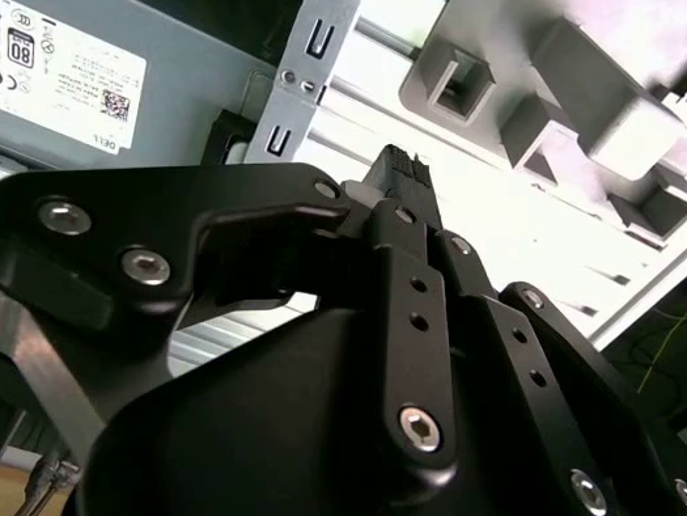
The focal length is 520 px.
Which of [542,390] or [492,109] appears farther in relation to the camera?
[492,109]

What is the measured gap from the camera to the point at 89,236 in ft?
0.252

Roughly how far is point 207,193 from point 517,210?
0.336 metres

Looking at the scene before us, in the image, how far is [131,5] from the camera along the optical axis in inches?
6.99

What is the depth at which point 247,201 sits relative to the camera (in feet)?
0.337

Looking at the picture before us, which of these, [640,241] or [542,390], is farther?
[640,241]

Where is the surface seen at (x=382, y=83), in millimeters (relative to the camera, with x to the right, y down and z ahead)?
(26, -114, 343)

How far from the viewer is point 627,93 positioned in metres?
0.202

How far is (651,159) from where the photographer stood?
0.207 meters

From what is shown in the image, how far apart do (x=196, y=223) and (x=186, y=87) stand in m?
0.120

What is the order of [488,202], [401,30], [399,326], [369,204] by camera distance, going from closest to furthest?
1. [399,326]
2. [369,204]
3. [401,30]
4. [488,202]

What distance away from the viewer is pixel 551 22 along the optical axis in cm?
30.9

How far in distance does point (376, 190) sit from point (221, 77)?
0.080 m

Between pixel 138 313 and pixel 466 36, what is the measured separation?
30.2 centimetres

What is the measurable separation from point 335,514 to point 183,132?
173 mm

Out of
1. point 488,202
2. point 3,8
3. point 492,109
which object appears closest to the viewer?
point 3,8

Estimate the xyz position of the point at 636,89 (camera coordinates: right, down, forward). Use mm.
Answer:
(116, -67, 203)

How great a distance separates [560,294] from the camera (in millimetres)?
440

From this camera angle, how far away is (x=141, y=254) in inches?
3.09

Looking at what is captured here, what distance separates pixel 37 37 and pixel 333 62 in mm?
106

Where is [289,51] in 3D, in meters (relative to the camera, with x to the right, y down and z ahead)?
(-0.017, -0.065, 0.167)

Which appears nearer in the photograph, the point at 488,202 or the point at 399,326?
the point at 399,326

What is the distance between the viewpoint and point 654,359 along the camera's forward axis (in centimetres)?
157.5
